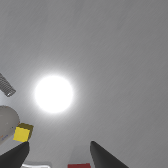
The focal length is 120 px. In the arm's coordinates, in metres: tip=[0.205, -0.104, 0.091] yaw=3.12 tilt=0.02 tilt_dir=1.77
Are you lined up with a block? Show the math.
Block: at (23, 132)
Going straight down, the gripper lands at: (63, 121)
Error right in the picture ≈ -0.074 m
Error up in the picture ≈ -0.015 m
Picture right, in the arm's axes = (cos(yaw), sin(yaw)) = (cos(3.12), sin(3.12)) = (-1.000, 0.022)
Picture up, in the arm's axes = (-sin(yaw), cos(yaw)) = (-0.022, -1.000)
Move = error right × picture right + error up × picture up = -0.074 × (-1.000, 0.022) + (-0.015) × (-0.022, -1.000) = (0.074, 0.013) m
Target = tip + move = (0.205, -0.104) + (0.074, 0.013) = (0.279, -0.091) m
Length of the move = √(0.074² + 0.013²) = 0.075 m
Lined up (within 0.02 m)? 0.075 ≥ 0.02, so no
